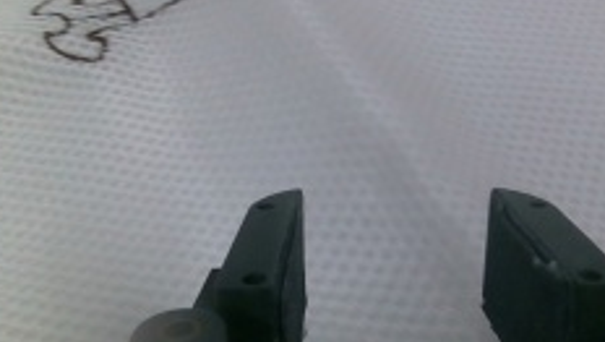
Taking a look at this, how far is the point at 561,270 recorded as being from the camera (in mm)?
68

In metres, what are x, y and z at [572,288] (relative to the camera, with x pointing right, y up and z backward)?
(0.032, -0.014, -0.064)

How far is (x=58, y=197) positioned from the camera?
0.167 m

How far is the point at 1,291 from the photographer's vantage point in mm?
152

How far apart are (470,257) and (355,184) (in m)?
0.037

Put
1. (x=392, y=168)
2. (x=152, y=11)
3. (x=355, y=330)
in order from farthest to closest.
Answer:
(x=152, y=11)
(x=392, y=168)
(x=355, y=330)

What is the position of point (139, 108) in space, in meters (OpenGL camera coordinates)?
(-0.050, 0.019, -0.183)

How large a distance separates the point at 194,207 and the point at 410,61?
82mm

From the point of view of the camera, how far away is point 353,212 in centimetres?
15.3

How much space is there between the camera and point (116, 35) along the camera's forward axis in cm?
20.3

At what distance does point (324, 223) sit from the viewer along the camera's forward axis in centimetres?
15.3

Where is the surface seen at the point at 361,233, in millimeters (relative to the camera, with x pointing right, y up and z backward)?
(16, -17, -150)

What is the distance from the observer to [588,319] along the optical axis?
64 millimetres

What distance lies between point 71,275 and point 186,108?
0.198 ft

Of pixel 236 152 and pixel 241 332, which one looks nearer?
pixel 241 332

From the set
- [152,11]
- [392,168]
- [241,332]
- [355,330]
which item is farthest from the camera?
[152,11]

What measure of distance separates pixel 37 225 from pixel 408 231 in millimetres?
102

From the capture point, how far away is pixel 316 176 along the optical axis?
16.2cm

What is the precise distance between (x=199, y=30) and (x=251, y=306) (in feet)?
0.479

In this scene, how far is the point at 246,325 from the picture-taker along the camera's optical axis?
0.073 metres

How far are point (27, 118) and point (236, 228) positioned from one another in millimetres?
82

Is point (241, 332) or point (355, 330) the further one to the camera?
point (355, 330)

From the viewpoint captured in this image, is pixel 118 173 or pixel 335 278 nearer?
pixel 335 278
